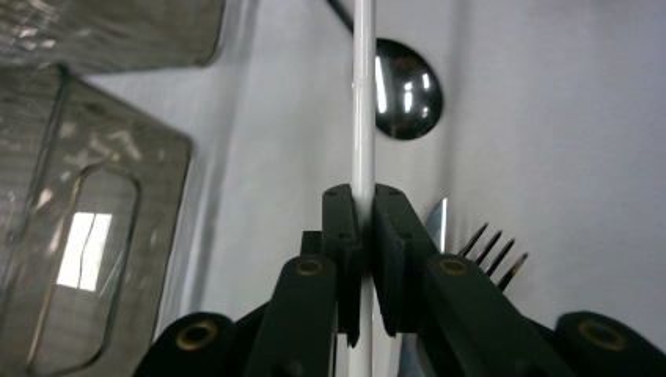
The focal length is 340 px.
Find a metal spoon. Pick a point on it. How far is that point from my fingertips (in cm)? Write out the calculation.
Where the fingertips would meet: pixel (361, 211), depth ≈ 11.4 cm
Metal spoon: pixel (410, 98), depth ≈ 16.0 cm
Forward = object depth - fingertip depth = 16.0 - 11.4 = 4.6 cm
Right of the fingertips ≈ 2.7 cm
Down from the fingertips ≈ -5.0 cm
Straight-line distance = sqrt(forward^2 + right^2 + down^2) = sqrt(4.6^2 + 2.7^2 + (-5.0)^2) = 7.3 cm
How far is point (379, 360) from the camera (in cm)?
14.0
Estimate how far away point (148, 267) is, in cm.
17.1
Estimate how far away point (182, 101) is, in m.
0.208
